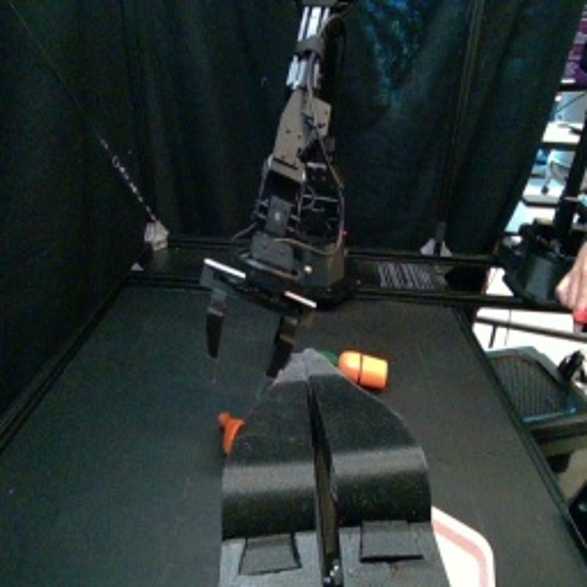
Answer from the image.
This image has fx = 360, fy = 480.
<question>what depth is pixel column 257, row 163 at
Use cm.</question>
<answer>107</answer>
